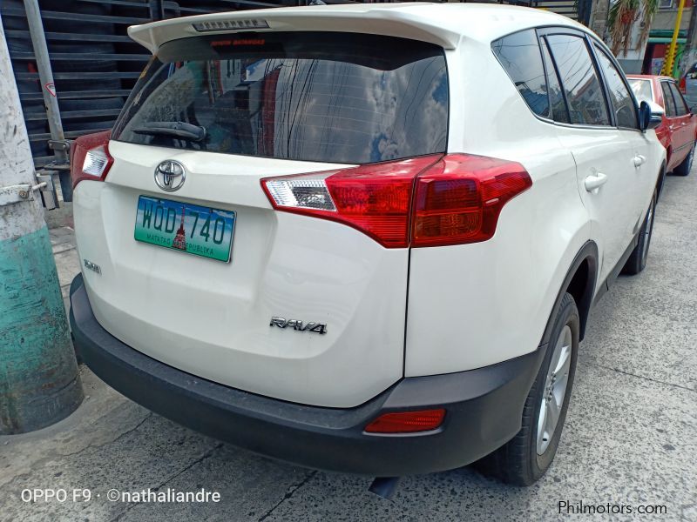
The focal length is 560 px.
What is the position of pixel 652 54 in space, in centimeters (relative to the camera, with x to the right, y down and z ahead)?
(1640, -1118, 3048)

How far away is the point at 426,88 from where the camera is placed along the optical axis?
167cm

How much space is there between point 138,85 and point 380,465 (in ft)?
5.80

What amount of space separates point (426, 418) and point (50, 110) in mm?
4632

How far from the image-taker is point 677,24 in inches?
753

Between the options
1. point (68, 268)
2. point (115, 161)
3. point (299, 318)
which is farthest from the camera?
point (68, 268)

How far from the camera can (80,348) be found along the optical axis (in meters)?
2.24

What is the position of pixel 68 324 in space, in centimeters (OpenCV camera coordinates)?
(-140, 32, 282)

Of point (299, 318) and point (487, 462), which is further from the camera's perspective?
point (487, 462)

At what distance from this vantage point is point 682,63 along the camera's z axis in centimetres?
2370

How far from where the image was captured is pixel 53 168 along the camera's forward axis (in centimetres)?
342

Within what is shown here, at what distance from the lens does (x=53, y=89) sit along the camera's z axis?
4.82 metres

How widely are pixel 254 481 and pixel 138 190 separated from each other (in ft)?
4.13

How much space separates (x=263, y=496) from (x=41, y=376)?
3.98 feet

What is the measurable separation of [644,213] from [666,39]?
1234 inches

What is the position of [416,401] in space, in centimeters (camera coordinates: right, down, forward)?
(19, 40, 159)

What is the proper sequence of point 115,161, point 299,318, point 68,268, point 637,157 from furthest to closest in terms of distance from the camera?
point 68,268 > point 637,157 > point 115,161 > point 299,318

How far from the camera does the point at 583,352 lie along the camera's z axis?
134 inches

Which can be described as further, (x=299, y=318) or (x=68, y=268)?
(x=68, y=268)

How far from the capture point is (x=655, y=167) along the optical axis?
4023 millimetres

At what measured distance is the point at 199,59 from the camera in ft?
6.79

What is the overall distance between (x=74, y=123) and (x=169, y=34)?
5.68m

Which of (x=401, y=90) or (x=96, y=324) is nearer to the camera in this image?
(x=401, y=90)
